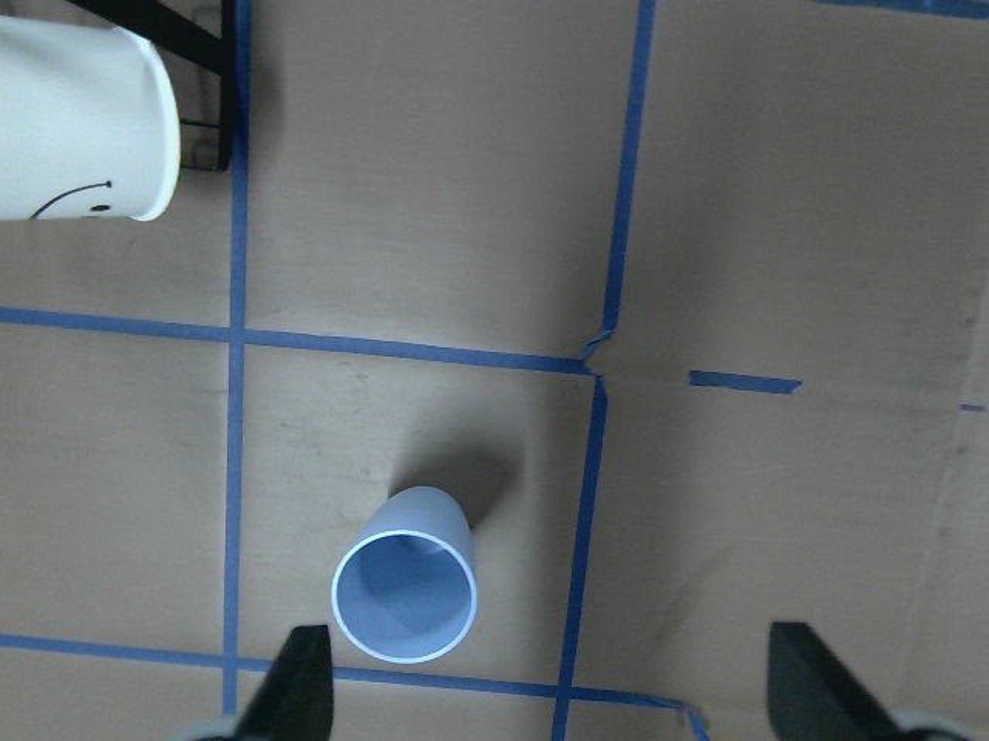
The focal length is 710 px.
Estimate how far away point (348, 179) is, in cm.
44.1
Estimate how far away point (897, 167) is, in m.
0.44
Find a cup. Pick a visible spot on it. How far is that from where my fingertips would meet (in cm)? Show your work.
Where the fingertips would meet: pixel (553, 629), depth: about 16.0 cm
Cup: pixel (404, 595), depth: about 44.8 cm
Ahead = object depth - fingertip depth = 44.8 - 16.0 = 28.8 cm
Right of the fingertips: about -7.3 cm
Down from the fingertips: about 8.3 cm
Total distance = sqrt(ahead^2 + right^2 + down^2) = sqrt(28.8^2 + (-7.3)^2 + 8.3^2) = 30.8 cm
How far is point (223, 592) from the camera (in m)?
0.50
